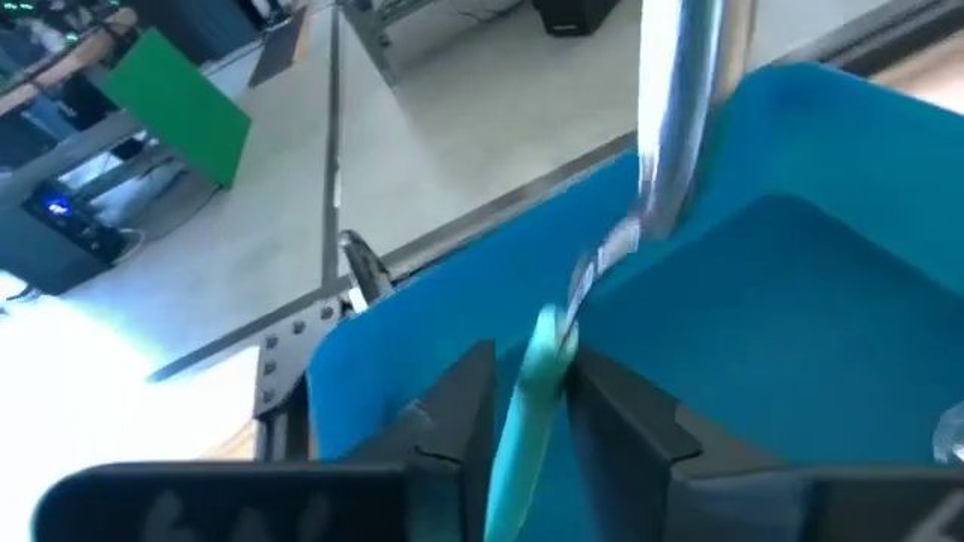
1. If a scanner bar swept this photo starting at its right side, which would it pass over sooner, the teal handle at (524, 429) or the silver shaft at (680, 104)?
the silver shaft
2. If the silver shaft at (680, 104) and the teal handle at (524, 429) were packed into a tray keeping their left-to-right order from the photo, which end would the teal handle at (524, 429) go in, left or right?
left
